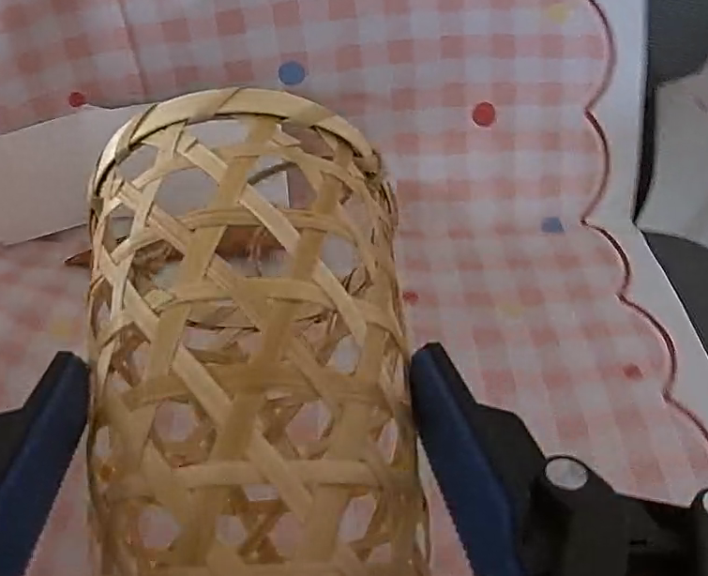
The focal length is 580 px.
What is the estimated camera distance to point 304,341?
10.0 centimetres

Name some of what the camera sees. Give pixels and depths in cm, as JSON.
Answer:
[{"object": "woven bamboo basket", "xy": [257, 431], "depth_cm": 8.7}]

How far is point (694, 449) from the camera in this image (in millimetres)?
227

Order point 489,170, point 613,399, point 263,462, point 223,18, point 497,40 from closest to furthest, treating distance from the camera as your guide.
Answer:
1. point 263,462
2. point 613,399
3. point 223,18
4. point 497,40
5. point 489,170

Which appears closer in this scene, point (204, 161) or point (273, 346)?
point (273, 346)

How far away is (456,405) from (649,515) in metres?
0.040

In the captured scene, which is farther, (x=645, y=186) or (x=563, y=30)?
(x=645, y=186)

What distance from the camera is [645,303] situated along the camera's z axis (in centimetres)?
29.8

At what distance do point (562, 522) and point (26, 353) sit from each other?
0.266m

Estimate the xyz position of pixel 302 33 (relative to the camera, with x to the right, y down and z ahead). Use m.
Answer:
(-0.025, -0.136, 0.289)

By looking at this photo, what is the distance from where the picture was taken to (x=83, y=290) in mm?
308

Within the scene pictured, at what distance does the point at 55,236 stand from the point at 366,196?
0.293 m

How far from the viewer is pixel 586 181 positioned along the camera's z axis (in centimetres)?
34.6

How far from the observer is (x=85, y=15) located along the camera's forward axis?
26.3 cm

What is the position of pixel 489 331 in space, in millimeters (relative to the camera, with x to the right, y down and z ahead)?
(69, 23, 290)

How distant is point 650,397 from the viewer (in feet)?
0.826

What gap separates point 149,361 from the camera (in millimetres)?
94
